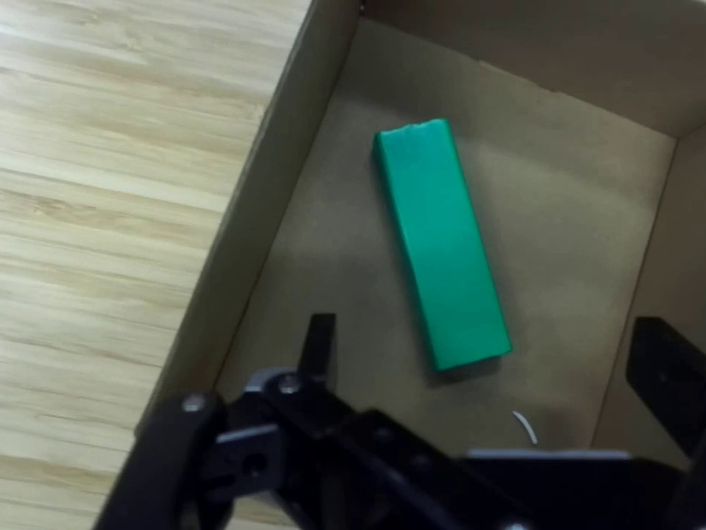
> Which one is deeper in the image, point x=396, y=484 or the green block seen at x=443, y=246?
The green block seen at x=443, y=246.
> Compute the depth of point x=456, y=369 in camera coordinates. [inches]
Around 8.0 in.
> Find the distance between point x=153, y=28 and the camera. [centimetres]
Around 21.5 cm.
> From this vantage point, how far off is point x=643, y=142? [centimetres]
Around 21.7 cm.
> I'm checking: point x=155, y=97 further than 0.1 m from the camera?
Yes.
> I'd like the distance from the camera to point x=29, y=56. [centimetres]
Around 21.2 cm.
